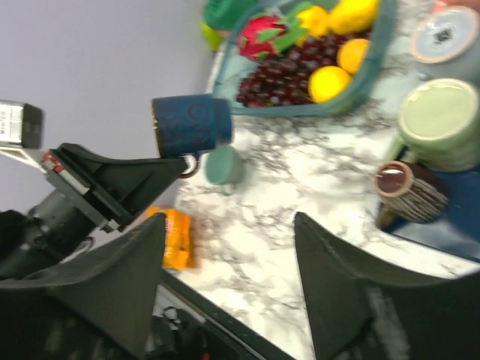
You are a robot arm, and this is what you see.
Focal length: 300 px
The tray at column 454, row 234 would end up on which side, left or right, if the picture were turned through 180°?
Left
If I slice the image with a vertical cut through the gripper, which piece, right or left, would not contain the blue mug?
Right
